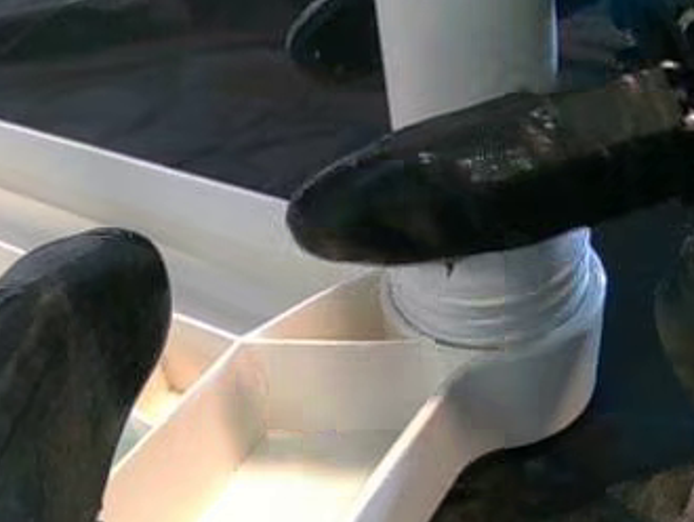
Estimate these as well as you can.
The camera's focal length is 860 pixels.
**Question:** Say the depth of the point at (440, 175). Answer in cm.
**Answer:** I'd estimate 14.1 cm.

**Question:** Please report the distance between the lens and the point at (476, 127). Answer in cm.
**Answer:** 14.4 cm.

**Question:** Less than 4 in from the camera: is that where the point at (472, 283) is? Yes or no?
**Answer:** No

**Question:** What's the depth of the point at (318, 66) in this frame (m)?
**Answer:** 0.212 m.

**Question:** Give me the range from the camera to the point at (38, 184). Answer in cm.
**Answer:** Estimated at 29.4 cm.

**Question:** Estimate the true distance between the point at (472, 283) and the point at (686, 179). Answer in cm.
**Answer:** Somewhere around 6.0 cm.

